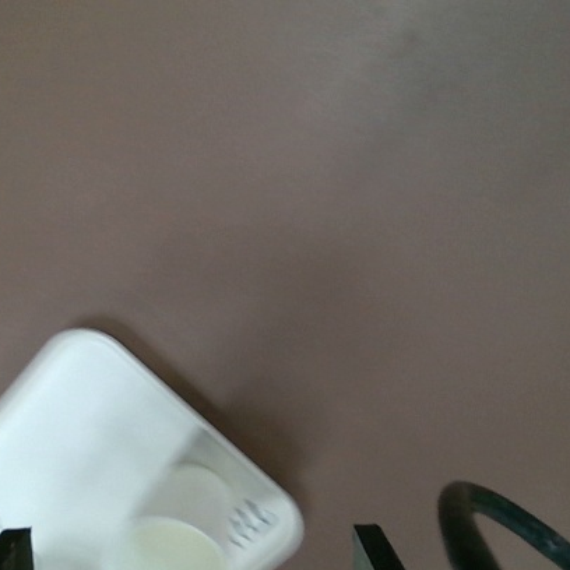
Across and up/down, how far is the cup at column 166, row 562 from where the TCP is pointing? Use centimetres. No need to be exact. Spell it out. two centimetres left, then nine centimetres down
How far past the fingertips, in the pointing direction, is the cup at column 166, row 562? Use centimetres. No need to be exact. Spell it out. fifteen centimetres
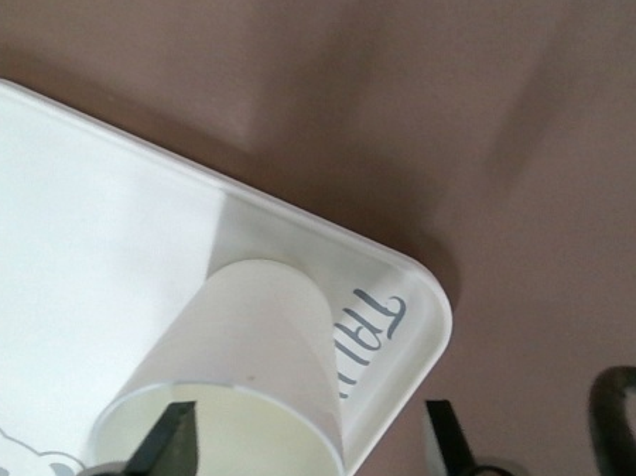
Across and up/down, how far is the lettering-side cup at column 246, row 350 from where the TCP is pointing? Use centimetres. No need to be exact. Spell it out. two centimetres left, then two centimetres up
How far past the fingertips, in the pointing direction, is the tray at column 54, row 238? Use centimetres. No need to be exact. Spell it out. six centimetres
